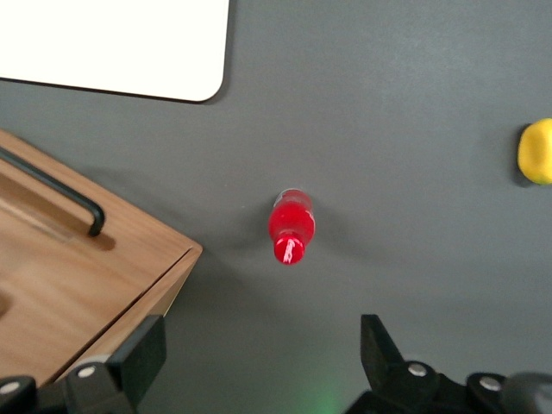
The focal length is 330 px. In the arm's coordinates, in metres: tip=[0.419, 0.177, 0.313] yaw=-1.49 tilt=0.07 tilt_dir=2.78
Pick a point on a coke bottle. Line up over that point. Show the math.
Coke bottle: pixel (291, 226)
Spot straight below the gripper: (276, 225)
Offset right in the image ≈ 0.015 m
Offset up in the image ≈ 0.000 m
Image right, in the arm's axes = (cos(yaw), sin(yaw)) = (cos(-1.49), sin(-1.49)) = (0.081, -0.997)
Image up, in the arm's axes = (-sin(yaw), cos(yaw)) = (0.997, 0.081)
Move = offset right * image right + offset up * image up = 0.015 * (0.081, -0.997) + 0.000 * (0.997, 0.081) = (0.001, -0.015) m
Goal = tip + move = (0.419, 0.177) + (0.001, -0.015) = (0.420, 0.162) m
Distance to move = sqrt(0.001^2 + (-0.015)^2) = 0.015 m
Lined up before moving (within 0.02 m)? 0.015 < 0.02, so yes
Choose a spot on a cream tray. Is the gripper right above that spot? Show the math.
Cream tray: pixel (112, 43)
Spot straight below the gripper: (276, 225)
Offset right in the image ≈ -0.217 m
Offset up in the image ≈ 0.214 m
Image right, in the arm's axes = (cos(yaw), sin(yaw)) = (cos(-1.49), sin(-1.49)) = (0.081, -0.997)
Image up, in the arm's axes = (-sin(yaw), cos(yaw)) = (0.997, 0.081)
Move = offset right * image right + offset up * image up = -0.217 * (0.081, -0.997) + 0.214 * (0.997, 0.081) = (0.196, 0.234) m
Goal = tip + move = (0.419, 0.177) + (0.196, 0.234) = (0.615, 0.411) m
Distance to move = sqrt(0.196^2 + 0.234^2) = 0.305 m
Lined up (within 0.02 m)? 0.305 >= 0.02, so no
